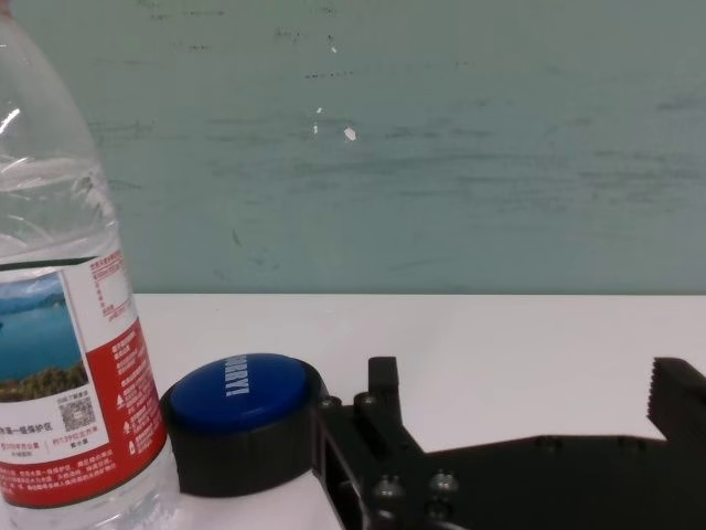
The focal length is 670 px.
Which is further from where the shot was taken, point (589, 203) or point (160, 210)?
point (160, 210)

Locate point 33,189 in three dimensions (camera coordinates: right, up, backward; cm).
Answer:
(-10.5, 2.7, -21.6)

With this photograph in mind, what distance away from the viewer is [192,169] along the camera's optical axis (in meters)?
0.53

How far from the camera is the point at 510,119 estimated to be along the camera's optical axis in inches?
17.74

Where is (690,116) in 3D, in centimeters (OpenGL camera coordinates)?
(20.4, 9.8, -42.1)

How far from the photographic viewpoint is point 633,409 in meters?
0.33

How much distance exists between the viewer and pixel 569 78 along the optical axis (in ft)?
1.42

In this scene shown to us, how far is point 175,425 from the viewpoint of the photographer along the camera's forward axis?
29.8 cm

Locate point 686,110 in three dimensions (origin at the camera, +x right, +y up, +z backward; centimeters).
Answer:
(20.2, 10.2, -42.0)

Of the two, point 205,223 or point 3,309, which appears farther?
point 205,223

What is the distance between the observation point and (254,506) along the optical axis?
286 millimetres

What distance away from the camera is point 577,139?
0.44 m

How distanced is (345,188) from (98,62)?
216 mm

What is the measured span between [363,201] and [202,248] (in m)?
0.15

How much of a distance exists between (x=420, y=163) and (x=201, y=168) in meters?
0.17

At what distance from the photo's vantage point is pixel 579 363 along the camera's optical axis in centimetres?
38.1

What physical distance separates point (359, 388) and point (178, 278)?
0.822 ft

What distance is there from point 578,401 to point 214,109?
1.097 feet

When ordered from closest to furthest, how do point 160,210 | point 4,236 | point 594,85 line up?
point 4,236
point 594,85
point 160,210

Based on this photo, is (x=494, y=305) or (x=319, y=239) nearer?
(x=494, y=305)

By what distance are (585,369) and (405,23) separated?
251mm

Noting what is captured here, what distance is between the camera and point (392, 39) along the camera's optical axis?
45.4cm

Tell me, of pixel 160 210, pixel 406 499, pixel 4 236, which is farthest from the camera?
pixel 160 210
